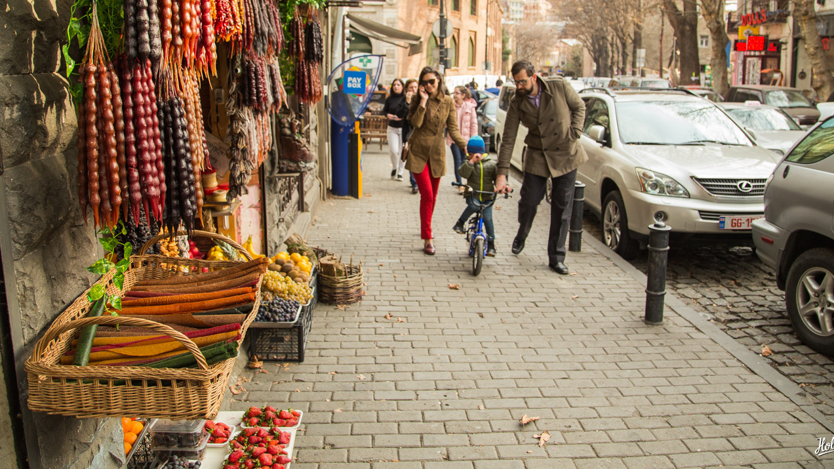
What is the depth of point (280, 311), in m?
4.742
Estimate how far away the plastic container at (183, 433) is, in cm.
326.6
